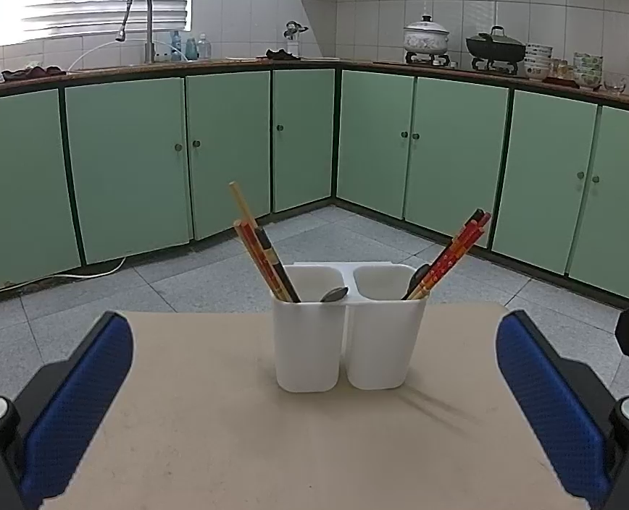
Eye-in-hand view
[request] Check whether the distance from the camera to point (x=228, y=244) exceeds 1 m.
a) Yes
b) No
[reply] a) Yes
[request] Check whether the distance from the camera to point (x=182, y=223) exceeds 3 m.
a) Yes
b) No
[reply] b) No
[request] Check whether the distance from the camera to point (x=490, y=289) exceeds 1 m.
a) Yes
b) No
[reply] a) Yes
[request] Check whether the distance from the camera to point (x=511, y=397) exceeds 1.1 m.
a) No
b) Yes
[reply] a) No
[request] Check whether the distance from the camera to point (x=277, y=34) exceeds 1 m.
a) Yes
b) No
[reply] a) Yes
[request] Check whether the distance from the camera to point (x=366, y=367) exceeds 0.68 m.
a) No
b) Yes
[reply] a) No
